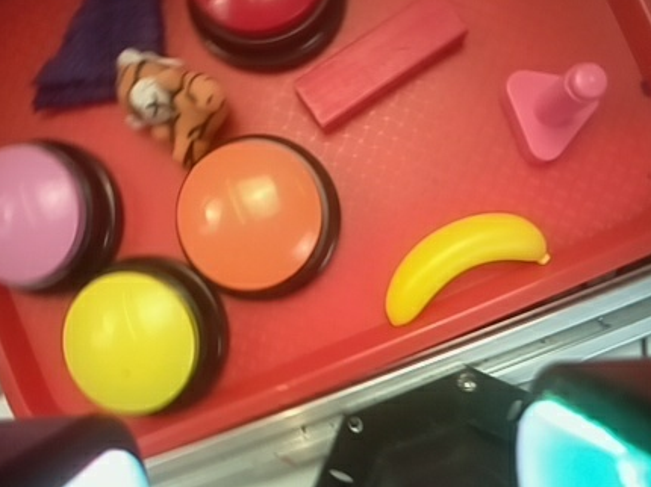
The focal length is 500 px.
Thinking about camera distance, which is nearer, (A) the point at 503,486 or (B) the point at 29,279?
(A) the point at 503,486

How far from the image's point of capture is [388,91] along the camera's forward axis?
0.887ft

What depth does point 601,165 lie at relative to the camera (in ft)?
0.854

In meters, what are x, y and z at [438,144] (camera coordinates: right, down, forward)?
(0.060, -0.053, 0.267)

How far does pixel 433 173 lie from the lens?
0.875 ft

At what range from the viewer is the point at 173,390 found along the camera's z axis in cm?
24.5

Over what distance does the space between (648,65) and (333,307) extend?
0.698 ft

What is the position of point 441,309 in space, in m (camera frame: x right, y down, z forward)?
(0.059, 0.034, 0.253)

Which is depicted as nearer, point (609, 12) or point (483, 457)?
point (483, 457)

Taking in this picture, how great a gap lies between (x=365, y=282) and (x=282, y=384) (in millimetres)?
69

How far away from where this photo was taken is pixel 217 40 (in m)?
0.262

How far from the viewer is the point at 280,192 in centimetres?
23.9

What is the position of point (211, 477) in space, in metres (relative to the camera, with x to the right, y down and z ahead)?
(-0.061, 0.124, 0.260)

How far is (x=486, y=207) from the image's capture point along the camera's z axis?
0.866 ft

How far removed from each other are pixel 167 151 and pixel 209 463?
6.70 inches

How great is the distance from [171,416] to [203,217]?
111 mm

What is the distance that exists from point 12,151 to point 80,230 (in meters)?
0.055

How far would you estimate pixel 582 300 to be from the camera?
245mm

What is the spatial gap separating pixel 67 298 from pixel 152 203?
0.073m

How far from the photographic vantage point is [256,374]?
270 millimetres

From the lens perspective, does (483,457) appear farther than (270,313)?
No
